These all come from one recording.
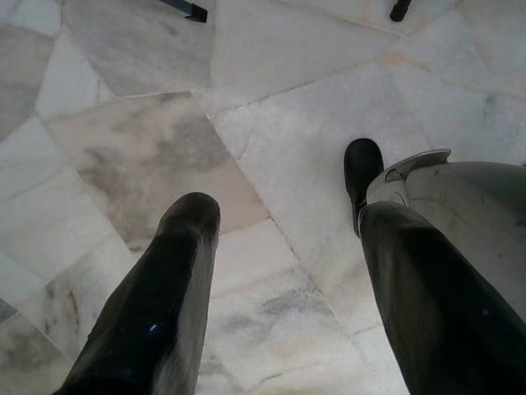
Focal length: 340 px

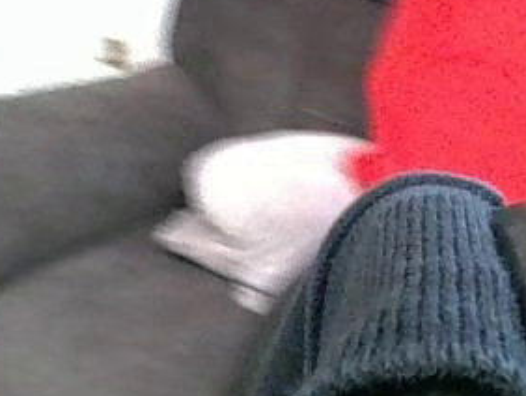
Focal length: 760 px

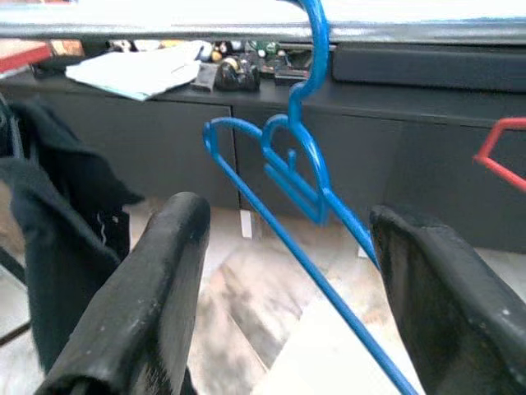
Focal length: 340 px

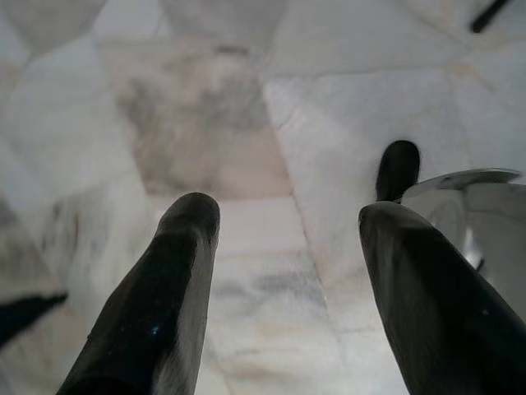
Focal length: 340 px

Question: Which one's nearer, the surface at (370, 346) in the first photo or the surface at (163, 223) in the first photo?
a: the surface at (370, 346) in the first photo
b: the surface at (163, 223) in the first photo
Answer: b: the surface at (163, 223) in the first photo

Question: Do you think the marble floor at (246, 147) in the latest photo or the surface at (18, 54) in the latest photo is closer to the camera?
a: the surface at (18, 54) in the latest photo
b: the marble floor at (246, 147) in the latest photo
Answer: b: the marble floor at (246, 147) in the latest photo

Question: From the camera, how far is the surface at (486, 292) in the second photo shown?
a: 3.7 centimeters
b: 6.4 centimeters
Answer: b: 6.4 centimeters

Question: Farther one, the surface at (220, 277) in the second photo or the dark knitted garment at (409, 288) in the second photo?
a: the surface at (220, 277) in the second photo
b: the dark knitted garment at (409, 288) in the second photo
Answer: a: the surface at (220, 277) in the second photo

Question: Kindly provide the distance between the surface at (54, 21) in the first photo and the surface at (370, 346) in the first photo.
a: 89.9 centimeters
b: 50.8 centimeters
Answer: a: 89.9 centimeters

